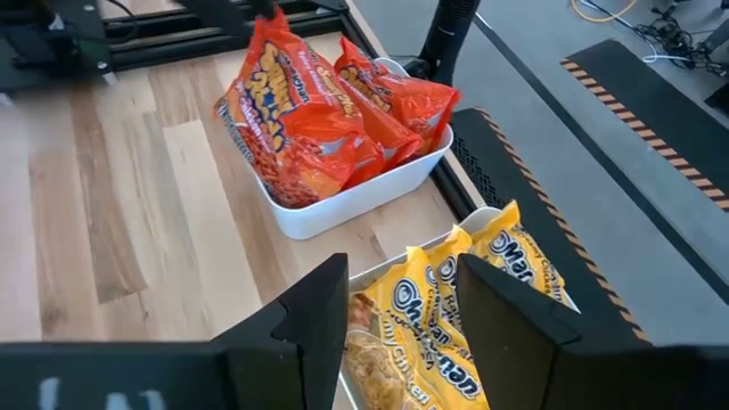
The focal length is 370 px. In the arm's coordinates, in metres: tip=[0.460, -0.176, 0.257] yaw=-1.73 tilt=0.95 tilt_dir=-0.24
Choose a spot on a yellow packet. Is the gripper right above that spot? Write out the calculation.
Yellow packet: pixel (505, 245)
Where the gripper would land: (351, 377)
Error right in the picture ~ 0.118 m
Error up in the picture ~ 0.095 m
Picture right, in the arm's axes = (cos(yaw), sin(yaw)) = (cos(-1.73), sin(-1.73)) = (-0.159, -0.987)
Picture up, in the arm's axes = (-sin(yaw), cos(yaw)) = (0.987, -0.159)
Move = error right * picture right + error up * picture up = 0.118 * (-0.159, -0.987) + 0.095 * (0.987, -0.159) = (0.075, -0.132) m
New position = tip + move = (0.460, -0.176) + (0.075, -0.132) = (0.535, -0.308) m
Distance to move = sqrt(0.075**2 + (-0.132)**2) = 0.152 m
Lined up (within 0.02 m)? 0.152 >= 0.02, so no
